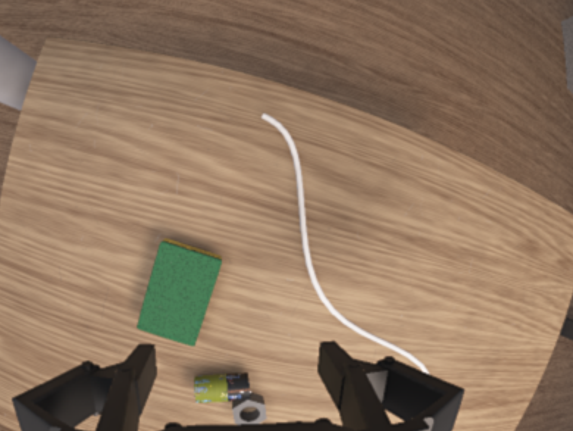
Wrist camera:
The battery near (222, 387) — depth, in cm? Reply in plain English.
The distance from the camera to the battery near (222, 387) comes out to 33.3 centimeters.
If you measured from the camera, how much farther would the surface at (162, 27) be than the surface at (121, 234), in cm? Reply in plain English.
In this image, the surface at (162, 27) is behind the surface at (121, 234) by roughly 63.9 centimeters.
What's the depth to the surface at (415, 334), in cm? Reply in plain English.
The surface at (415, 334) is at a depth of 40.9 centimeters.
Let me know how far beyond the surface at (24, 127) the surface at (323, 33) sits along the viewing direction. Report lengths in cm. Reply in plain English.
Subtracting the depth of the surface at (24, 127) from that of the surface at (323, 33) gives 78.3 centimeters.
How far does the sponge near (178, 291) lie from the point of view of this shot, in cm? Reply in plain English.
The sponge near (178, 291) sits 32.1 centimeters from the camera.
